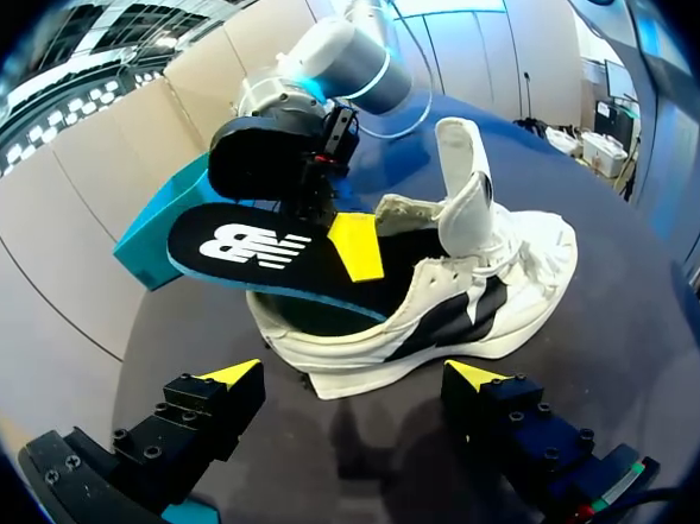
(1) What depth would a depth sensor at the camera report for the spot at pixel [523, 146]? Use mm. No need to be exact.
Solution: 366 mm.
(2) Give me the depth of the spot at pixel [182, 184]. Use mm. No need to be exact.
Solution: 647 mm.
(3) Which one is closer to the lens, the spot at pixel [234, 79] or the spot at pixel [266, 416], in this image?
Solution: The spot at pixel [266, 416].
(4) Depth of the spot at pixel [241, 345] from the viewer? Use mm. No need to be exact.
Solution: 271 mm.
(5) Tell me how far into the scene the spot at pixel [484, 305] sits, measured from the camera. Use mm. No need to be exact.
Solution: 148 mm.
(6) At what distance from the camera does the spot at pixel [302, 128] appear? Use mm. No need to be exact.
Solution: 180 mm.
